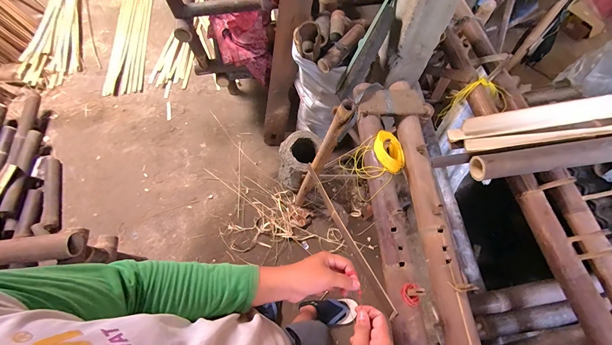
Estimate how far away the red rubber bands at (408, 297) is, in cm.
55.9
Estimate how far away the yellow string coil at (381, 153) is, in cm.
71.3
